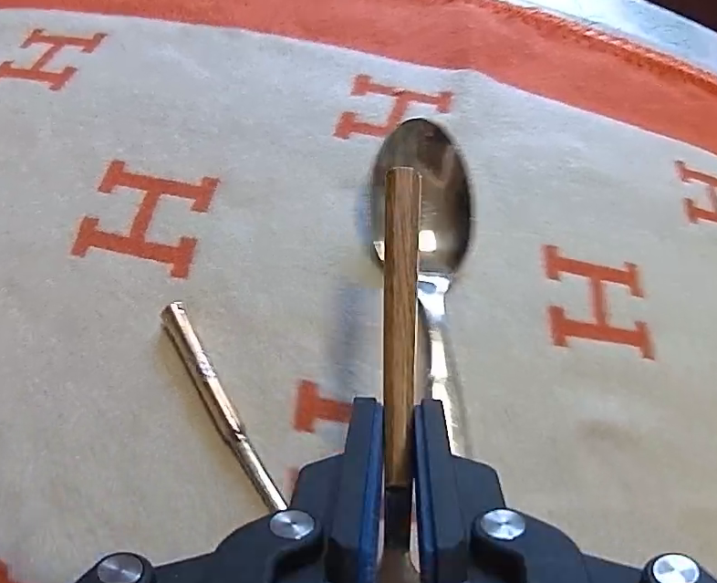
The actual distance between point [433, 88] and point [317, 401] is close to 16.0 cm.
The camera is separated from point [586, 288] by 20.6 cm.
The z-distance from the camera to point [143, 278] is 17.8 cm.
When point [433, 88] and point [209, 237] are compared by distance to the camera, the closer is point [209, 237].
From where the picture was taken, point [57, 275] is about 17.3 cm away.
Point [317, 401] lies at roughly 16.8 cm from the camera.
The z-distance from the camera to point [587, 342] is 19.4 cm.
